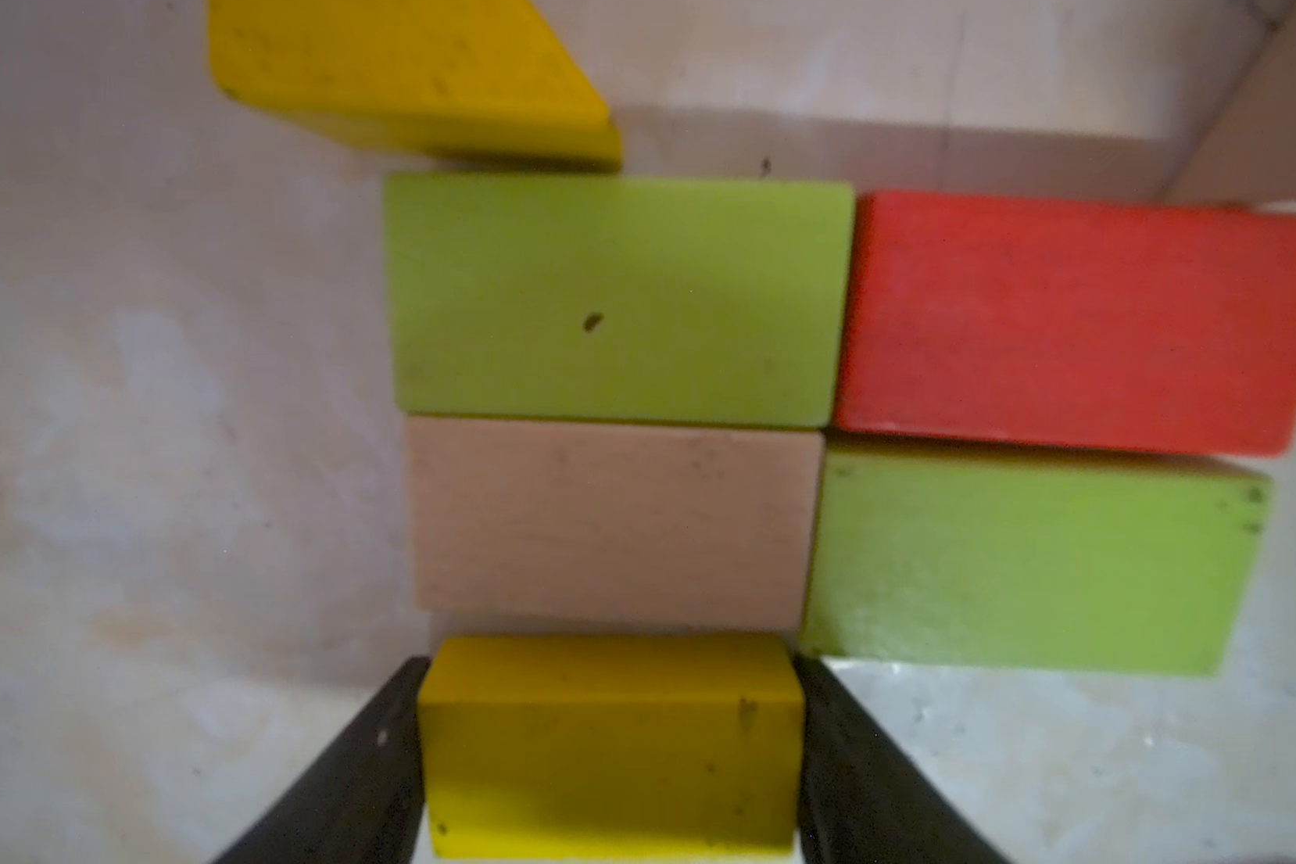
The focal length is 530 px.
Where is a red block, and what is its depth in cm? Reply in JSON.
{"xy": [1046, 321], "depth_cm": 6.7}
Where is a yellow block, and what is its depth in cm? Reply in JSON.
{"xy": [597, 744], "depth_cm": 7.7}
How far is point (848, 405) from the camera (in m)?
0.071
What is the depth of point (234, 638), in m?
0.101
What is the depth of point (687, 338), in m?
0.070
